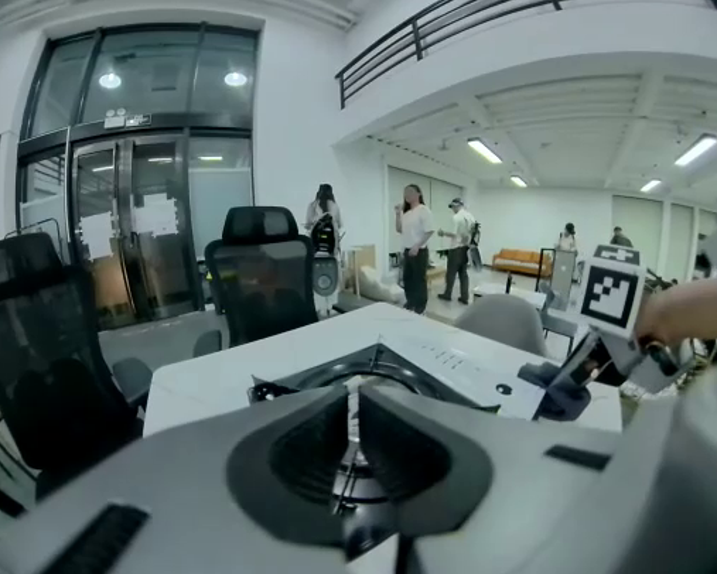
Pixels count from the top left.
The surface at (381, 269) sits 411.4 centimetres from the camera.
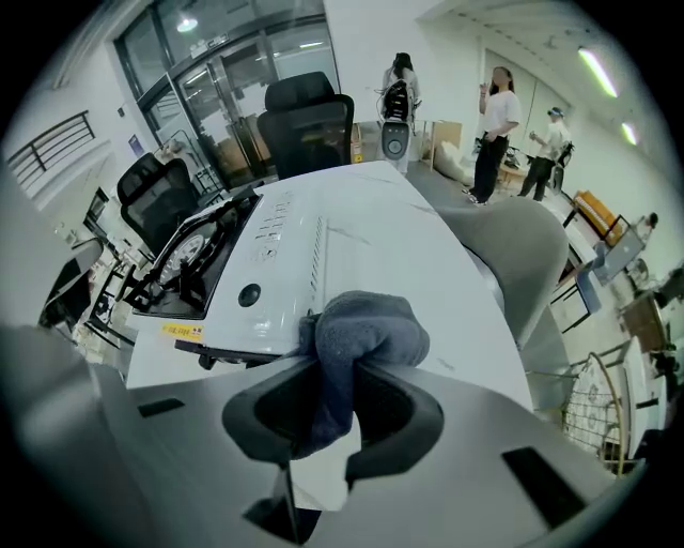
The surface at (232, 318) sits 11.8 centimetres from the camera.
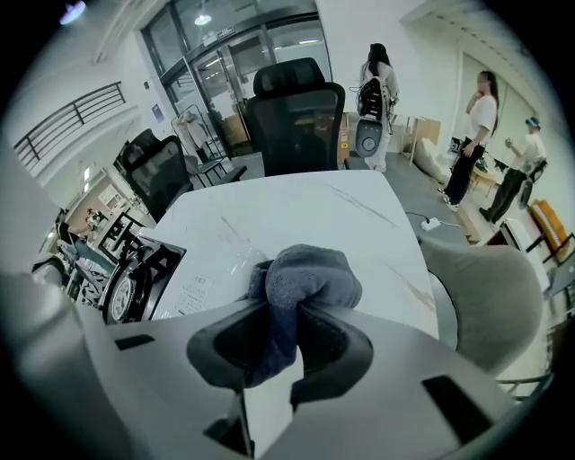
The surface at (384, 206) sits 22.1 centimetres from the camera.
